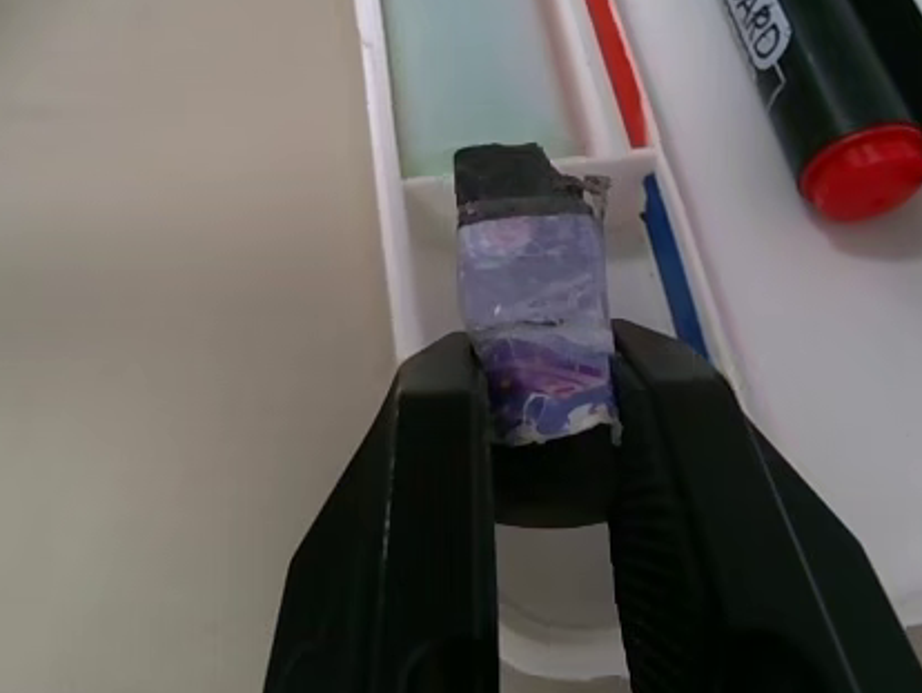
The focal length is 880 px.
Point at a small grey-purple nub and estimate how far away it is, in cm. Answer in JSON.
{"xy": [528, 286], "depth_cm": 9.2}
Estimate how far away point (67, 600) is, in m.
0.117
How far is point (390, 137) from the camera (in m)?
0.136
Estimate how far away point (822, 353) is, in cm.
12.7
